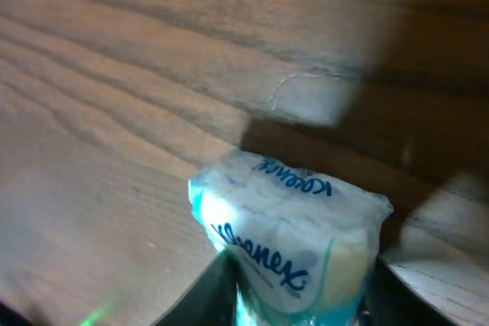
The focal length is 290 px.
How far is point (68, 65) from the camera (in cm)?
11.5
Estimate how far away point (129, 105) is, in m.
0.110
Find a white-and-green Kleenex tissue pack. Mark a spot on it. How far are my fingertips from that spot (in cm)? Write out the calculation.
Where the fingertips would meet: at (286, 269), depth ≈ 9.5 cm
White-and-green Kleenex tissue pack: at (288, 217), depth ≈ 6.9 cm
Ahead = object depth − fingertip depth = 6.9 − 9.5 = -2.6 cm
Right of the fingertips ≈ 0.1 cm
Down from the fingertips ≈ -2.2 cm
Straight-line distance = √(ahead² + right² + down²) = √((-2.6)² + 0.1² + (-2.2)²) = 3.4 cm
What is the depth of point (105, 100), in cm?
11.5
